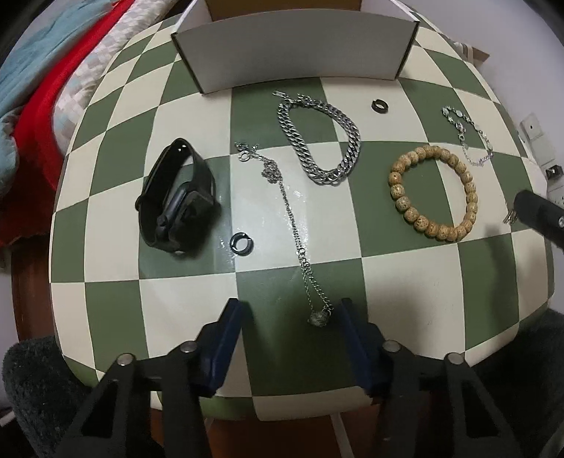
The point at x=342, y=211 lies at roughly 5.2 in from the camera.
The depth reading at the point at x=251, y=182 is 5.6 in.
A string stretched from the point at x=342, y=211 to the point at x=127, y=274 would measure 6.1 in.
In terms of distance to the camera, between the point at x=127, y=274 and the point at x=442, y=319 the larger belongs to the point at x=127, y=274.
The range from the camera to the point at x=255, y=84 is 6.4 in.
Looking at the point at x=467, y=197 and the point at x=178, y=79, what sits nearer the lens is the point at x=467, y=197.
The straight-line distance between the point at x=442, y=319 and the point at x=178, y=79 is 12.0 in.
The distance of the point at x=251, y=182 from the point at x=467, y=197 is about 6.2 in.
